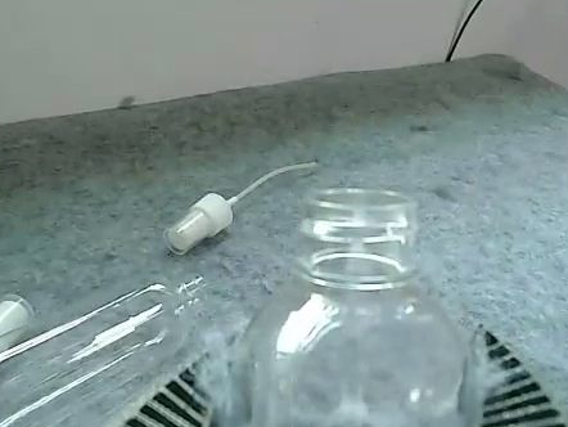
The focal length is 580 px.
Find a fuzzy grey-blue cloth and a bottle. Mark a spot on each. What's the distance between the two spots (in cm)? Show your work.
Fuzzy grey-blue cloth: pixel (50, 210), depth ≈ 35.4 cm
Bottle: pixel (352, 418), depth ≈ 10.6 cm
Offset in the image plane ≈ 16.2 cm
Depth offset = 35.4 - 10.6 = 24.8 cm
Distance = √(offset in the image plane² + depth offset²) = √(16.2² + 24.8²) = 29.6 cm
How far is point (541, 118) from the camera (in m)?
0.565
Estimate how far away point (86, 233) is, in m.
0.340
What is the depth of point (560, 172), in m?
0.475
